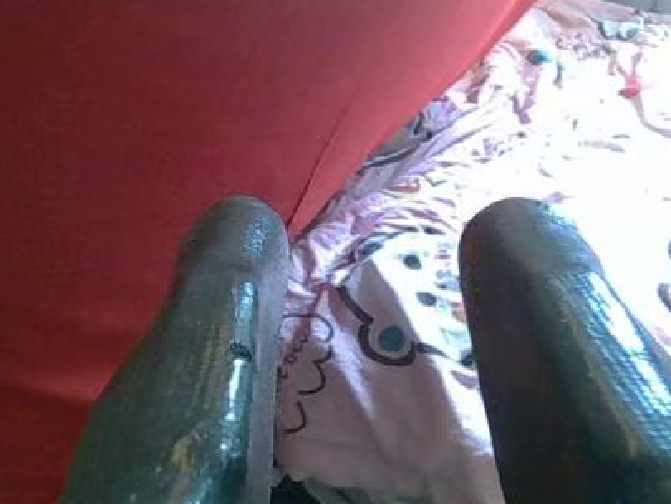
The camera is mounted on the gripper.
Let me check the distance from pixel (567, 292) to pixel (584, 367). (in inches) The distance of pixel (567, 292) from pixel (584, 367) is about 0.4 inches.
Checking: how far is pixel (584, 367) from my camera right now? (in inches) From where the picture was taken, pixel (584, 367) is about 2.5 inches away.
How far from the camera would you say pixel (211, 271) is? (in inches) In this image, the depth of pixel (211, 271) is roughly 3.0 inches.
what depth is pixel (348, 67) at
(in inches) Pixel (348, 67) sits 16.3 inches from the camera.
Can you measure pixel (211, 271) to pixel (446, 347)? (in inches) The real-world distance between pixel (211, 271) and pixel (446, 347) is approximately 22.4 inches.
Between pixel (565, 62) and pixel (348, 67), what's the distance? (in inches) A string stretched from pixel (565, 62) to pixel (348, 67) would measure 39.7 inches.
